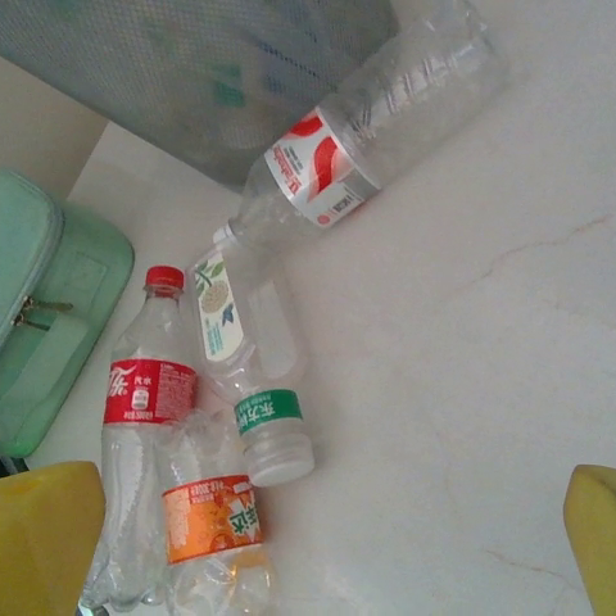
Compared with the fingertips, the smooth white cap seen at 282,458 sits off to the side by 0.028 m to the left.
Along the gripper's pointing direction, the smooth white cap seen at 282,458 lies ahead of the fingertips by 0.147 m.
Along where the gripper points, the separation between its tips and the green-and-white label seen at 271,404 is 0.170 m.
With respect to the fingers, the green-and-white label seen at 271,404 is located on the left.
